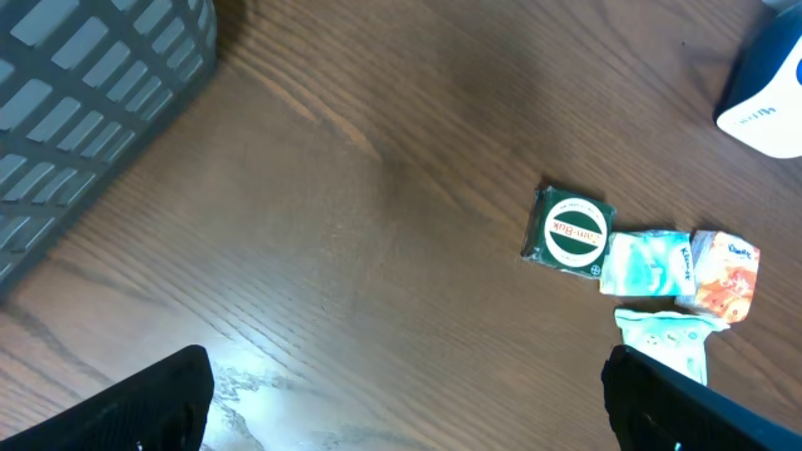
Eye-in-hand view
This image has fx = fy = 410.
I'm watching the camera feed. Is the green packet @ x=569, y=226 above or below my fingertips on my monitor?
above
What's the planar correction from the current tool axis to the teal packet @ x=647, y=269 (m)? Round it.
0.20 m to the right, 0.11 m down
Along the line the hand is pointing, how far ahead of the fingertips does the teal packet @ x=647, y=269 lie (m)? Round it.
approximately 0.21 m
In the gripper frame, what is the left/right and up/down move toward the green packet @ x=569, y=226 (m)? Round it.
0.13 m to the right, 0.07 m down
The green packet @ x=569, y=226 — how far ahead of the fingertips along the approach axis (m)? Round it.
approximately 0.23 m
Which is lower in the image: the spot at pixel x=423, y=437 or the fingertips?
the spot at pixel x=423, y=437
